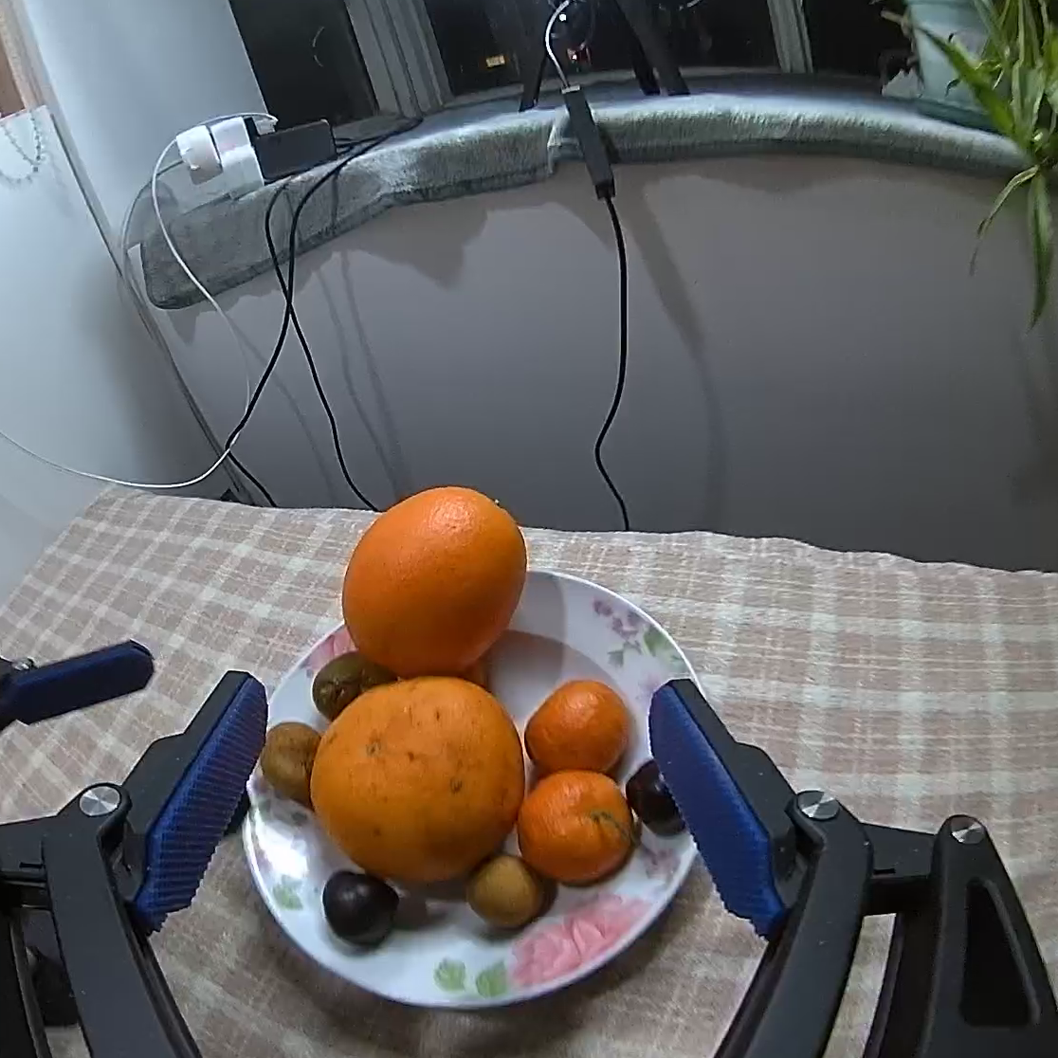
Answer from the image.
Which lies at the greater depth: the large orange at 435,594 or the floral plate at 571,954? the large orange
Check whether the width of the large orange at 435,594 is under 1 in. no
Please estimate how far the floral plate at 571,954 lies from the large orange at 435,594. 12.5 cm
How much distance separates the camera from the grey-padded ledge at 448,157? 31.2 cm
